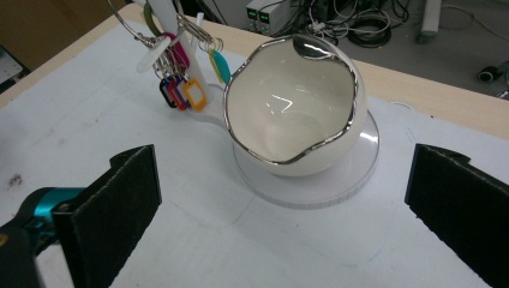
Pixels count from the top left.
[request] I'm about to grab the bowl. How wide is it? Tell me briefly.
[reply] The bowl is roughly 12.1 centimetres across.
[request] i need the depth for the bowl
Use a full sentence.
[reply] As far as I can tell, the bowl is 29.4 centimetres from the camera.
